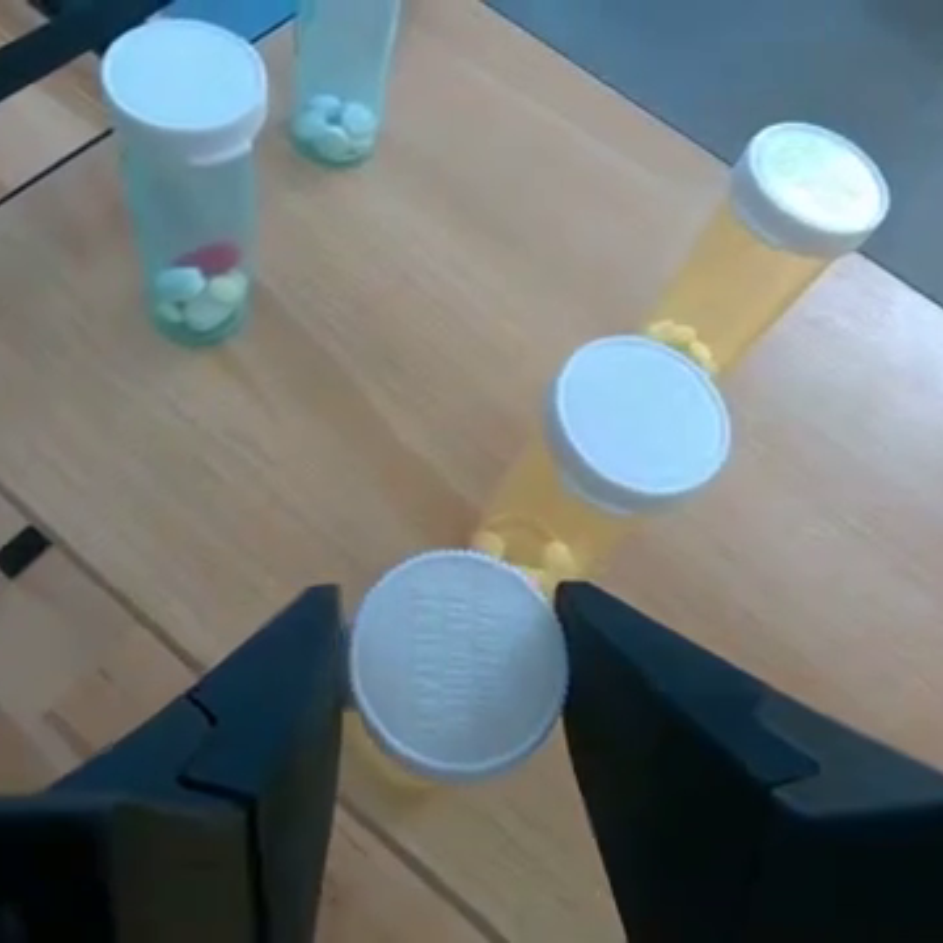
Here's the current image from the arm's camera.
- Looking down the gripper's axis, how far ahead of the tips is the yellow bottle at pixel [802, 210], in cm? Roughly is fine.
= 6
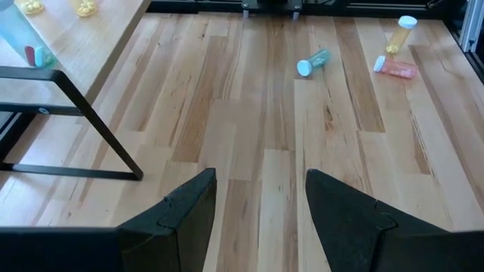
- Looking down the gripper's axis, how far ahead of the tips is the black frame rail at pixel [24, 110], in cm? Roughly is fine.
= 10
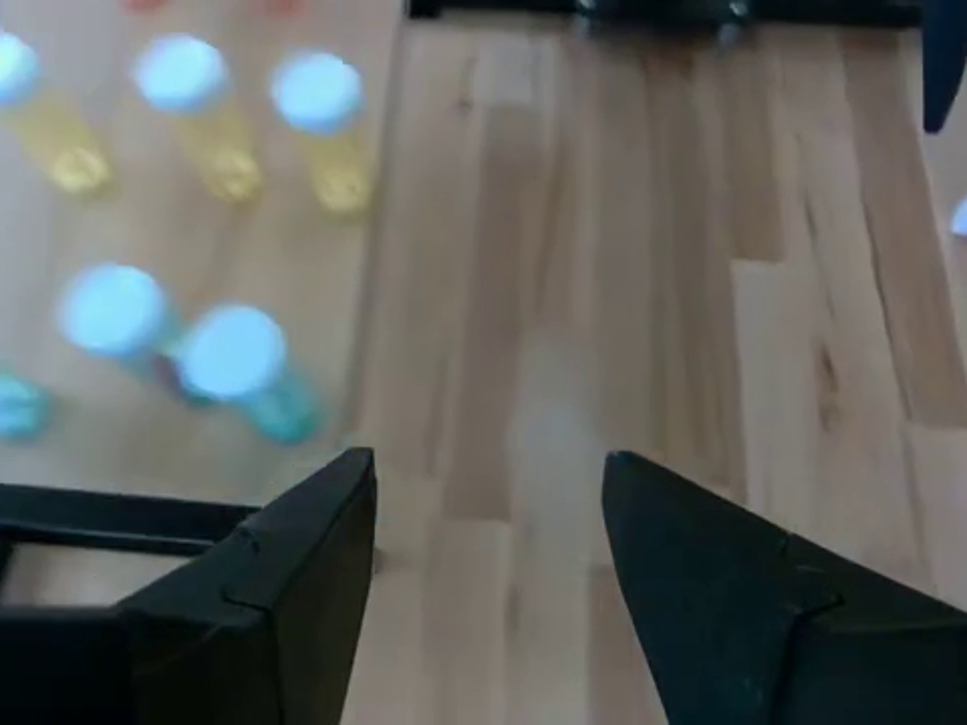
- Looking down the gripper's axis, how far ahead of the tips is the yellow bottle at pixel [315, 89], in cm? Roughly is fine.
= 13
